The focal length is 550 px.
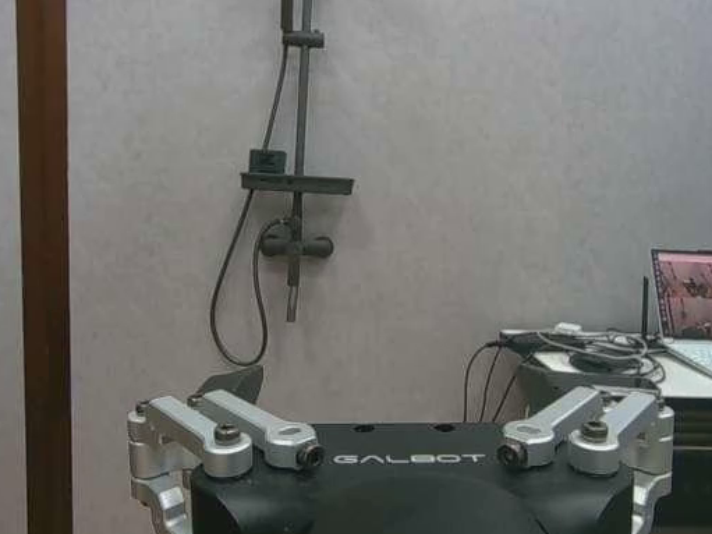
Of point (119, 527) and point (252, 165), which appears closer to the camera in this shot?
point (252, 165)

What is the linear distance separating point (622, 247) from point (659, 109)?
0.391m

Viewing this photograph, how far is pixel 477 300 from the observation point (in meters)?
1.511

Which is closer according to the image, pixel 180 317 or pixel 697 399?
pixel 697 399

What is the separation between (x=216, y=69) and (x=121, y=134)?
29.5cm

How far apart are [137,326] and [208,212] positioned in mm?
358

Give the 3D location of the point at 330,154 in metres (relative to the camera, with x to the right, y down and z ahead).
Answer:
(-0.066, -0.298, 1.438)

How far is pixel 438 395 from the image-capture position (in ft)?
5.049

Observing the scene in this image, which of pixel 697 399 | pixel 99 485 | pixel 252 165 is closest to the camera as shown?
pixel 697 399

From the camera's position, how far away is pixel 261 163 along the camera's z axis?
4.311 feet

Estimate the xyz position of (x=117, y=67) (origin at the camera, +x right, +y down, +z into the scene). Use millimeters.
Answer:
(-604, -506, 1376)

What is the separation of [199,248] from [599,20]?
1.227 metres

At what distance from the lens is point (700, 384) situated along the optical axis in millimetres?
1097

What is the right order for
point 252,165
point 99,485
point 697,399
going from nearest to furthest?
point 697,399
point 252,165
point 99,485

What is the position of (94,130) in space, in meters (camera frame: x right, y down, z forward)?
(-0.668, -0.349, 1.393)

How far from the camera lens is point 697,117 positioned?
1.483 metres

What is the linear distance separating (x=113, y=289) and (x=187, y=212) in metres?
0.281

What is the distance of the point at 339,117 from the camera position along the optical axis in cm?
142.7

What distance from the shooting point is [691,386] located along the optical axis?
107.5 cm

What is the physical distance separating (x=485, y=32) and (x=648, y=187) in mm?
621

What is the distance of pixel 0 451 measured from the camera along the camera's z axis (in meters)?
1.482

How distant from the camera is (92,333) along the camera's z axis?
145.7cm
